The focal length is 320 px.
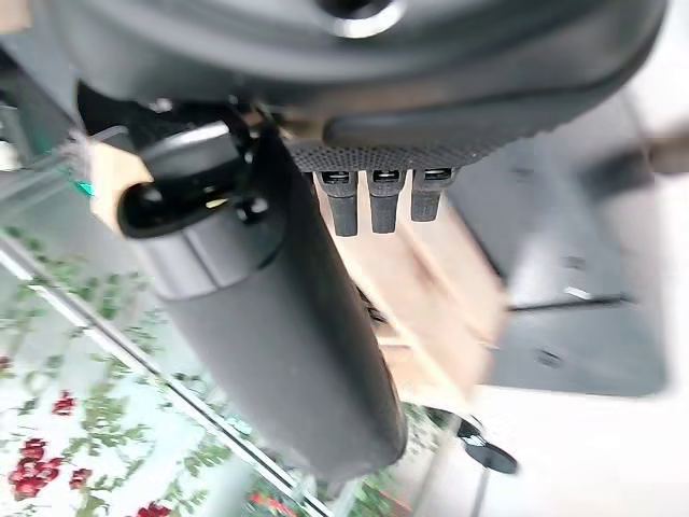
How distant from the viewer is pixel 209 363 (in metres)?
0.071

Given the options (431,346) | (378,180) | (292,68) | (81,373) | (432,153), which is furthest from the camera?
(81,373)

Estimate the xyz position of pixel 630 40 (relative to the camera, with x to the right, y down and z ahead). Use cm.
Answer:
(4.1, -3.3, 4.6)

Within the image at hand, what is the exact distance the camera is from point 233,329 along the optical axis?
0.062 meters

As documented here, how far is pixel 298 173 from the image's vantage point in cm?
6.6

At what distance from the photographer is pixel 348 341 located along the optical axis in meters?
0.078

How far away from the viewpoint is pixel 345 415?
8.4 centimetres

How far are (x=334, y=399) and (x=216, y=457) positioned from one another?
1.142 m

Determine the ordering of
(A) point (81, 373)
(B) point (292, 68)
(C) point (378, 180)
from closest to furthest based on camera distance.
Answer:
(B) point (292, 68), (C) point (378, 180), (A) point (81, 373)

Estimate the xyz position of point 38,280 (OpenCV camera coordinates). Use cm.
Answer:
(-74.2, 2.9, 79.3)

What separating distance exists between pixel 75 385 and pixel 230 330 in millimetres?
1035

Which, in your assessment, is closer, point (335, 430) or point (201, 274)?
point (201, 274)

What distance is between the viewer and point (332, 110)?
0.055 metres

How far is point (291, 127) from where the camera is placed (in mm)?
62

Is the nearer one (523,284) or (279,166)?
(279,166)

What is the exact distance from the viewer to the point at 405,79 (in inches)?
1.86

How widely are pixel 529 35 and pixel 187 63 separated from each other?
4.5 cm

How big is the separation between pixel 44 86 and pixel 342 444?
2.397 feet

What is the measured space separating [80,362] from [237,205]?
3.411ft

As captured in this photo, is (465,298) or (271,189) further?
(465,298)

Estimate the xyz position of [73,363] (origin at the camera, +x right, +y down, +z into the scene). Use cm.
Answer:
(-67.5, 23.8, 81.8)

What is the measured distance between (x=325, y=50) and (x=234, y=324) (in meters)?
0.047

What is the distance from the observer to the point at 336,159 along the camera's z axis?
82 mm
